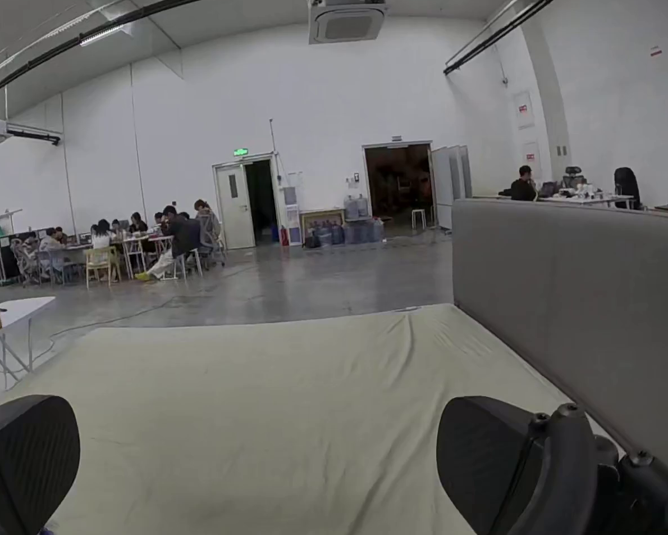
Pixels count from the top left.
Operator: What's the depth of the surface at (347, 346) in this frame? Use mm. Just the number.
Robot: 1248
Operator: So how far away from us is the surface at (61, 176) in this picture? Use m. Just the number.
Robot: 6.191
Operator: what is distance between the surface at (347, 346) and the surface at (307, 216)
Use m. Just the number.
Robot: 5.656
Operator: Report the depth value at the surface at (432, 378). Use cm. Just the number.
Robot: 96.9
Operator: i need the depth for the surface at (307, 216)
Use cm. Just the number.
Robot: 669.7
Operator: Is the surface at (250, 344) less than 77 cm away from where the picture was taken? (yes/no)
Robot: No.
